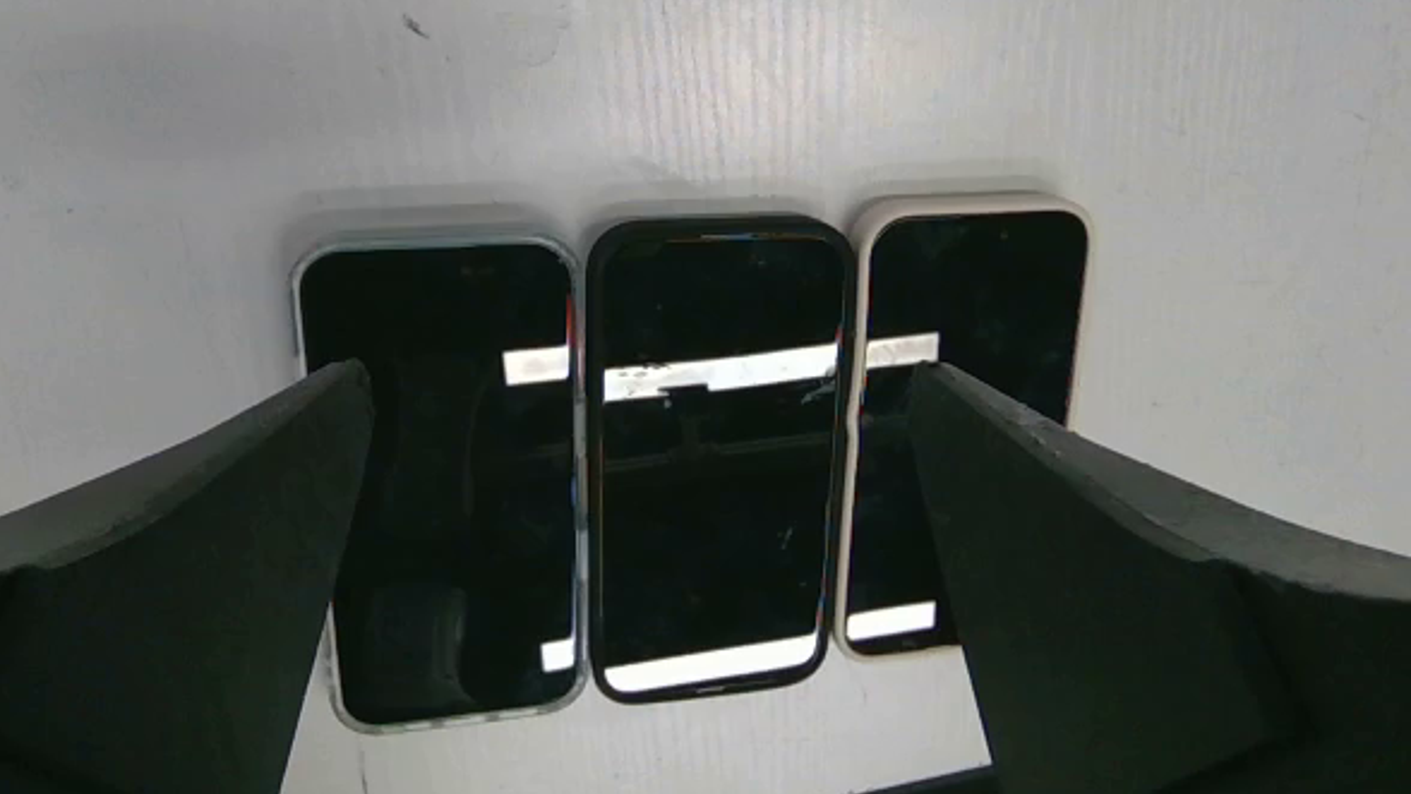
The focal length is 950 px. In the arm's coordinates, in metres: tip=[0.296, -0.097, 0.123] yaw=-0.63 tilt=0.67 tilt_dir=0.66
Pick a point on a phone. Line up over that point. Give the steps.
Phone: pixel (721, 315)
Where the gripper would land: (558, 248)
Offset right in the picture ≈ 0.045 m
Offset up in the picture ≈ -0.021 m
Picture right, in the arm's axes = (cos(yaw), sin(yaw)) = (cos(-0.63), sin(-0.63)) = (0.808, -0.589)
Picture up, in the arm's axes = (-sin(yaw), cos(yaw)) = (0.589, 0.808)
Move = offset right * picture right + offset up * picture up = 0.045 * (0.808, -0.589) + (-0.021) * (0.589, 0.808) = (0.024, -0.043) m
New position = tip + move = (0.296, -0.097) + (0.024, -0.043) = (0.320, -0.140) m
Length of the move = sqrt(0.024^2 + (-0.043)^2) = 0.049 m
Already lined up (within 0.02 m)? 0.049 >= 0.02, so no
